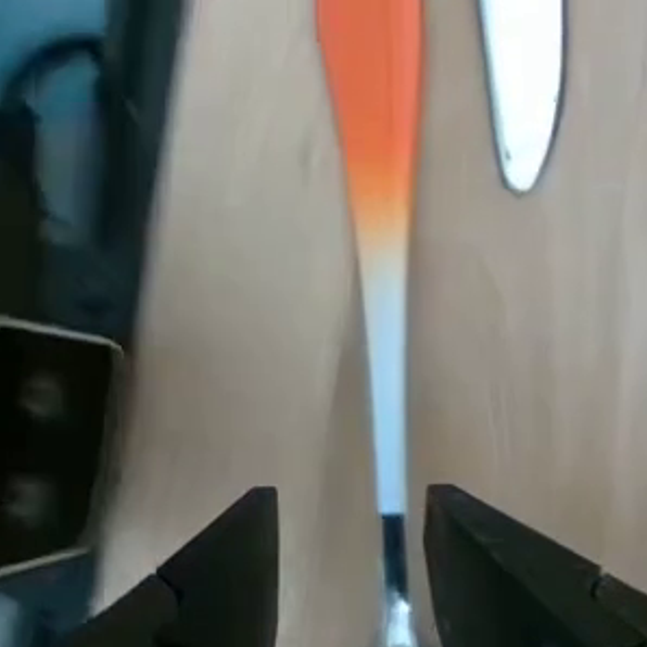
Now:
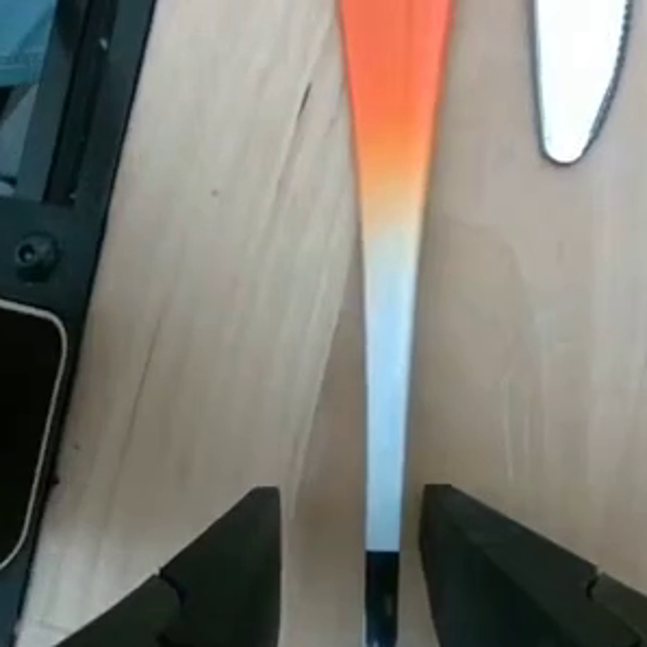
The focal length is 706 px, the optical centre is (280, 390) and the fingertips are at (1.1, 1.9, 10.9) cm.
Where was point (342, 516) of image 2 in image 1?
[357, 487]
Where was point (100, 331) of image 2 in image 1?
[146, 348]
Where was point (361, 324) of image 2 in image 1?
[362, 332]
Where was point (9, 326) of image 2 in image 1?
[81, 350]
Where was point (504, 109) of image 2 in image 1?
[471, 151]
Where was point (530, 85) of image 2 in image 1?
[490, 132]
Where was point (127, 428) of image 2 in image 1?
[173, 429]
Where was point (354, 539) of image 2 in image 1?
[369, 505]
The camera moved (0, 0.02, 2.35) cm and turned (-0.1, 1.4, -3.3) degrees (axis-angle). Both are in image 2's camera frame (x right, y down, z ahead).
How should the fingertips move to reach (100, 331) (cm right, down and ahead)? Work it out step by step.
In image 1: (146, 348)
Lens distortion: small
Corrected for the turn = (146, 348) rotated by (0.1, -1.4, 3.3) degrees = (131, 338)
Parallax in x = 131 - 100 = 31 px
Pixels from centre = 131 - 280 = -149 px
Depth = (focal length × move right - pixels from centre × move ahead) / parallax = (706 × 0 - (-149) × 2.35) / 31 = (0 - (-350.15)) / 31 = 350.15 / 31 = 11.3 cm
Right of the camera = (x - centre x) × depth / focal length = (100 - 280) × 11.3 / 706 = -2.9 cm
Down from the camera = (y - centre y) × depth / focal length = (331 - 390) × 11.3 / 706 = -0.9 cm
Offset = (right, down, depth) - fingertips = (-2.9, -0.9, 11.3) - (1.1, 1.9, 10.9) = (-4.0, -2.8, 0.4) cm
Would the fingertips close on that exact spot? no
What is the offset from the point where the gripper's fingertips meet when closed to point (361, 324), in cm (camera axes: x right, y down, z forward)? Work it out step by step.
In image 1: (362, 332)
Lens distortion: small, but there's too little parallax to triangulate reliably
Estimated depth ≈ 11.1 cm
Right of the camera = (x - centre x) × depth / focal length = (361 - 280) × 11.1 / 706 = 1.3 cm
Down from the camera = (y - centre y) × depth / focal length = (324 - 390) × 11.1 / 706 = -1.0 cm
Offset = (right, down, depth) - fingertips = (1.3, -1.0, 11.1) - (1.1, 1.9, 10.9) = (0.2, -2.9, 0.2) cm
Would the fingertips close on that exact spot? no
